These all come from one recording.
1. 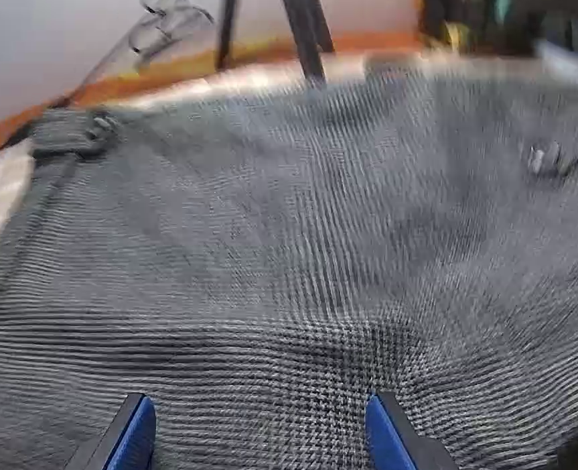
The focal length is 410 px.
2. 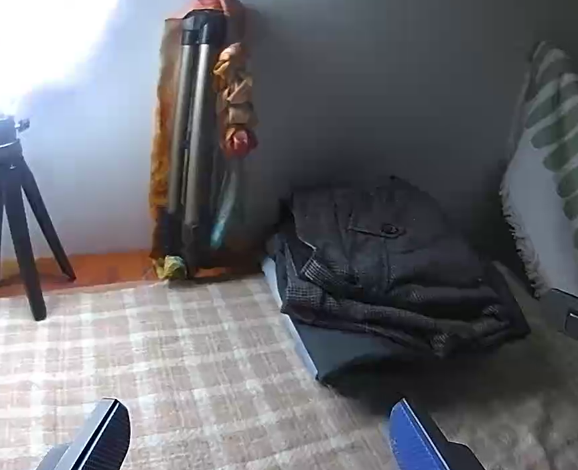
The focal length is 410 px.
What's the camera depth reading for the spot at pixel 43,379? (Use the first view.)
Somewhere near 10.9 cm.
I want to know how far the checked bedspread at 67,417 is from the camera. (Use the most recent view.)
It's roughly 26.6 cm from the lens.
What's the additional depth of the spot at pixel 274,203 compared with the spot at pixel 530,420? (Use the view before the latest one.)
About 6.6 cm further away.
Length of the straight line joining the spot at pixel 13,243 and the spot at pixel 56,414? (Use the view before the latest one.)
approx 9.1 cm
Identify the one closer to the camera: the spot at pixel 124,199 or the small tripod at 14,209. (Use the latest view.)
It looks like the small tripod at 14,209 is nearer.
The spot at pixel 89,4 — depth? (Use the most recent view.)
34.1 cm or so.
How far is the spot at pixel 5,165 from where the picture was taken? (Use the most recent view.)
It's 32.8 cm away.
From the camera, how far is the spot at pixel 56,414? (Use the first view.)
It's about 10.0 cm away.
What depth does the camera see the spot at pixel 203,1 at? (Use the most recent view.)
Depth: 36.9 cm.
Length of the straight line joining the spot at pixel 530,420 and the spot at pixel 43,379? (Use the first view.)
14.9 cm
